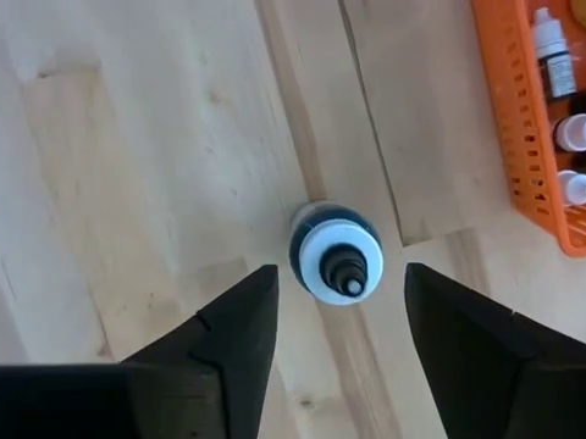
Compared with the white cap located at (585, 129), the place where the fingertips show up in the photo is lower.
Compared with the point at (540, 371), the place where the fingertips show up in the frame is higher.
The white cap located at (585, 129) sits 15.1 cm from the gripper's fingertips.
